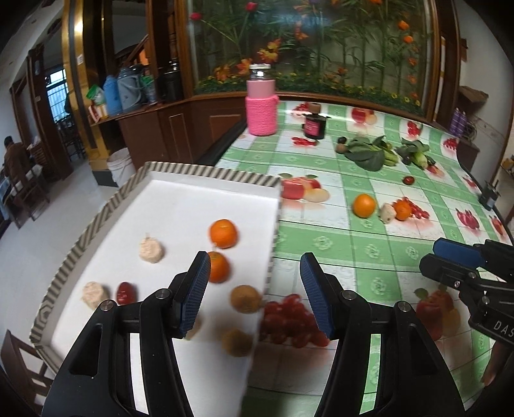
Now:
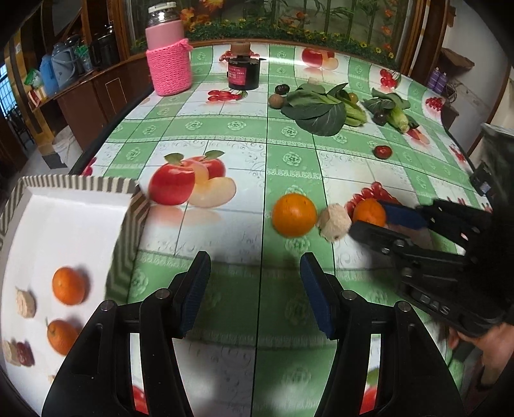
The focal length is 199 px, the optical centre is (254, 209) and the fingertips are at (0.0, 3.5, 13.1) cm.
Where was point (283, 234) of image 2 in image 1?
[359, 216]
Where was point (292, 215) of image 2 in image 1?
[365, 203]
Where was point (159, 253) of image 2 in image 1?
[291, 221]
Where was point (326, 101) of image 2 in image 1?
[372, 149]
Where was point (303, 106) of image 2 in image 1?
[358, 152]
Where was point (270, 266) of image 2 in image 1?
[355, 230]
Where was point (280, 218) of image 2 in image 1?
[358, 205]
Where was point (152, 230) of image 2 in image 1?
[284, 210]
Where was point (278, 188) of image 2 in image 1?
[352, 196]
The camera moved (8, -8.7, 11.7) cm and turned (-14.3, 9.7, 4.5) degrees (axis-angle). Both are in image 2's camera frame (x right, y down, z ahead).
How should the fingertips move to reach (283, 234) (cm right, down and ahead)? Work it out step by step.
In image 1: (359, 216)
Lens distortion: significant, but it mostly cancels in the depth
Without the rotation = (359, 216) rotated by (14.3, -9.7, -4.5) degrees = (319, 160)
Parallax in y = 160 - 234 = -74 px
Pixels from centre = 160 - 209 = -49 px
Depth = (focal length * move down - pixels from centre * move ahead) / parallax = (199 * (-8.7) - (-49) * 11.7) / (-74) = (-1731.3 - (-573.3)) / (-74) = -1158 / (-74) = 15.6 cm
Right of the camera = (x - centre x) * depth / focal length = (283 - 254) * 15.6 / 199 = 2.3 cm
Down from the camera = (y - centre y) * depth / focal length = (234 - 209) * 15.6 / 199 = 2.0 cm
Offset = (right, down, depth) - fingertips = (2.3, 2.0, 15.6) - (0.0, 3.5, 13.1) = (2.3, -1.5, 2.5) cm
Between the fingers? no
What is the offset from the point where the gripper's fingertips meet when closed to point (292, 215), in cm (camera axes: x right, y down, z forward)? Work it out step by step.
In image 1: (365, 203)
Lens distortion: significant, but it mostly cancels in the depth
Without the rotation = (365, 203) rotated by (14.3, -9.7, -4.5) degrees = (325, 147)
Parallax in y = 147 - 215 = -68 px
Pixels from centre = 147 - 209 = -62 px
Depth = (focal length * move down - pixels from centre * move ahead) / parallax = (199 * (-8.7) - (-62) * 11.7) / (-68) = (-1731.3 - (-725.4)) / (-68) = -1005.9 / (-68) = 14.8 cm
Right of the camera = (x - centre x) * depth / focal length = (292 - 254) * 14.8 / 199 = 2.8 cm
Down from the camera = (y - centre y) * depth / focal length = (215 - 209) * 14.8 / 199 = 0.4 cm
Offset = (right, down, depth) - fingertips = (2.8, 0.4, 14.8) - (0.0, 3.5, 13.1) = (2.8, -3.1, 1.7) cm
Between the fingers? no
